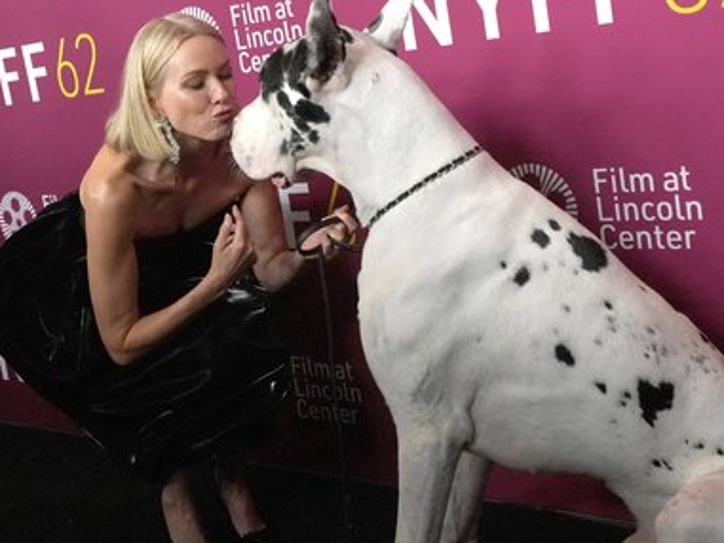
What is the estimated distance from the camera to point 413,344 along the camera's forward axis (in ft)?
6.95

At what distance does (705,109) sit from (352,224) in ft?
2.75

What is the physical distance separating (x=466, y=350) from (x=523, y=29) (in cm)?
93

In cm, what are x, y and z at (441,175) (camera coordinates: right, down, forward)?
(16, -19, 212)

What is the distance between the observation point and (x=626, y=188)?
8.48ft

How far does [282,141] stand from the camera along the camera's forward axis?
85.8 inches

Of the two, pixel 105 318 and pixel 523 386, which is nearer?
pixel 523 386

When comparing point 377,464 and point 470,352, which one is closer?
point 470,352

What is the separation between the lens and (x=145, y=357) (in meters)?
2.82

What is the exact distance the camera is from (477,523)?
2.73 meters

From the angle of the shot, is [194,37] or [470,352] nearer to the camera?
[470,352]

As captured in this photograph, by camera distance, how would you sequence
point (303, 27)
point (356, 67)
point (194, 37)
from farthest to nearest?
point (303, 27)
point (194, 37)
point (356, 67)

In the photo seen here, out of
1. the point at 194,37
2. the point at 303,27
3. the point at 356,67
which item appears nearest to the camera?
the point at 356,67

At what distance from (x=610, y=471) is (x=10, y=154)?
9.19 ft

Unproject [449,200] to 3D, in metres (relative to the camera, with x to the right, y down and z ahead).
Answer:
(0.17, -0.14, 2.12)

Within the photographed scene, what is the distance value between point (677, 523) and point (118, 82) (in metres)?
2.44

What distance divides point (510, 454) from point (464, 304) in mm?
343

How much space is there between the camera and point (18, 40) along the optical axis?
12.8 feet

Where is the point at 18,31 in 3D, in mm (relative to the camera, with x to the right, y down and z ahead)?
(-1219, -852, 3890)

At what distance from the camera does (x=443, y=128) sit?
213cm

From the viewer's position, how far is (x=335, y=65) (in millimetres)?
2071

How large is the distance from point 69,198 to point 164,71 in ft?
2.14

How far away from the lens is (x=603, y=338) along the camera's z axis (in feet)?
6.77
